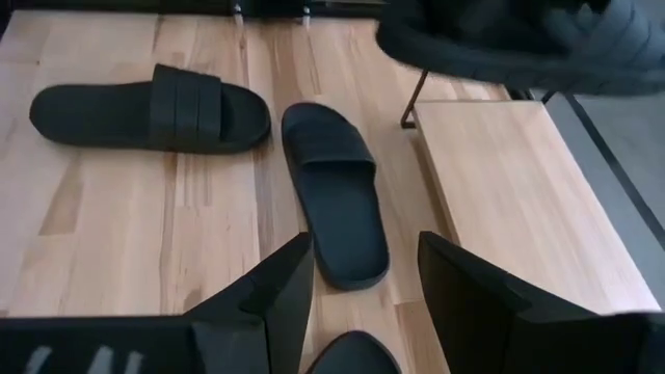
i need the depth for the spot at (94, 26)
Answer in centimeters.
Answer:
Its depth is about 48.5cm.
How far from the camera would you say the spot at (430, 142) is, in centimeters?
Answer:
Estimated at 40.8cm.
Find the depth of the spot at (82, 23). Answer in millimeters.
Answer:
I'd estimate 484mm.
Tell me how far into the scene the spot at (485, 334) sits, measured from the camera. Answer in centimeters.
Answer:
It's roughly 6.8cm from the lens.
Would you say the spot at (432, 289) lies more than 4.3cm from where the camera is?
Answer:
yes
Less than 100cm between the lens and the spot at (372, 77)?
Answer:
yes
